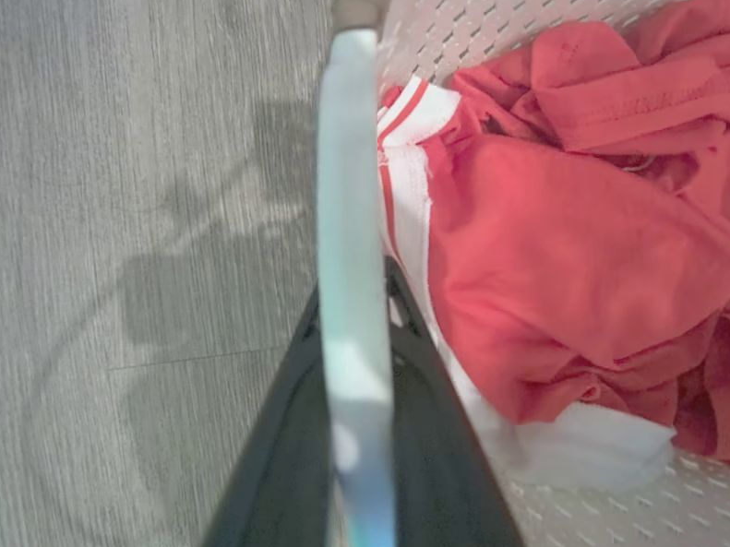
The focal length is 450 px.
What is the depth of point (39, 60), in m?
0.23
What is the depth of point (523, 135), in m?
0.20
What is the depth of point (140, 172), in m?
0.23
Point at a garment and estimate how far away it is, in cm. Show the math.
Location: (641, 247)
Opposite edges: (605, 406), (682, 2)
Size in the image = sqrt((682 - 605)**2 + (406 - 2)**2) = 411 px
Real size ~ 17.3 cm
Distance = focal length * real size / size in the image = 450 * 17.3 / 411 = 18.9 cm
